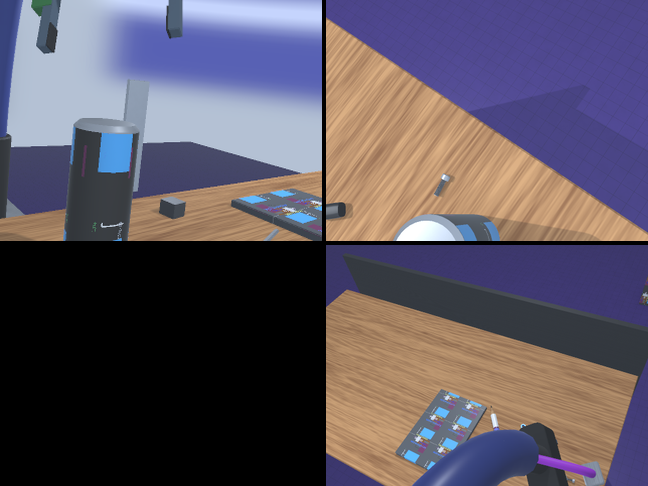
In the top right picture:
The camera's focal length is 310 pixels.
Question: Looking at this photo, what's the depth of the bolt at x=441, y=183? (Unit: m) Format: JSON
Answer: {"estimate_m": 0.34}

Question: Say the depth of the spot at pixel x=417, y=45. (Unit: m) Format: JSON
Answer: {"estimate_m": 1.48}

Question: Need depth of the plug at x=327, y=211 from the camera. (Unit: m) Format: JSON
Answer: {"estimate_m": 0.35}

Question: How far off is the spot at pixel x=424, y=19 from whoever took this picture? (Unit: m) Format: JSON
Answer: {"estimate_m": 1.51}

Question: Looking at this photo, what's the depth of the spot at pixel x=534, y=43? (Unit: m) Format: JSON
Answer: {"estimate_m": 1.36}

